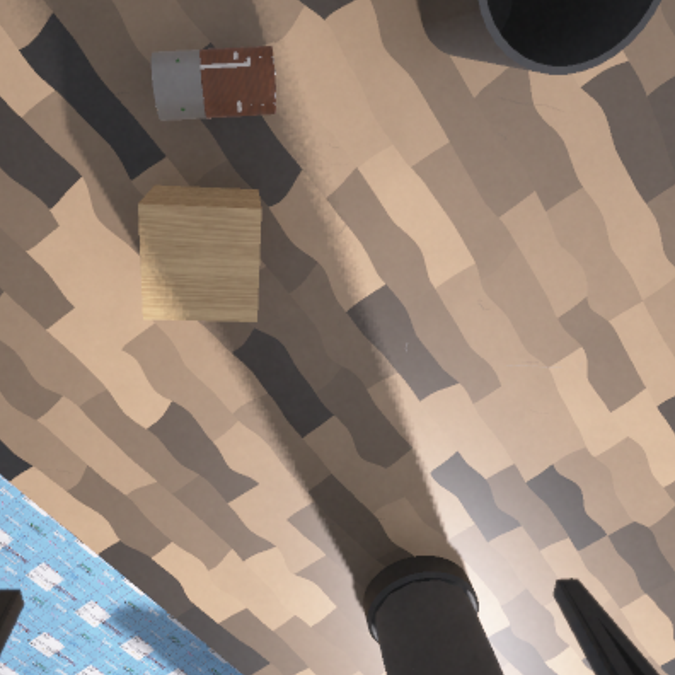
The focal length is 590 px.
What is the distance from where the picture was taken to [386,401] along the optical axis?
1.353 feet

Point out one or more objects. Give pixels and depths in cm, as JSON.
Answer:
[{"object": "cube", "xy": [200, 253], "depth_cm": 29.2}, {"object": "battery", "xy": [213, 82], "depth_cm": 28.7}]

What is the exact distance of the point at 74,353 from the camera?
1.192 ft

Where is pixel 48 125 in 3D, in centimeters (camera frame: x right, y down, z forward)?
(-16.0, -11.7, 31.1)

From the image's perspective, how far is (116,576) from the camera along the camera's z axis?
1.447 metres

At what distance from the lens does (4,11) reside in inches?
11.29

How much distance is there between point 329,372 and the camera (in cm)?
39.7

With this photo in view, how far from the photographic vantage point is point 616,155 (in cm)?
36.9

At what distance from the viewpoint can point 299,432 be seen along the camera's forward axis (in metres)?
0.411

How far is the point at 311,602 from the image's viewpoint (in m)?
0.476

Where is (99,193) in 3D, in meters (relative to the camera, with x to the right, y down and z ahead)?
(-0.139, -0.083, 0.329)
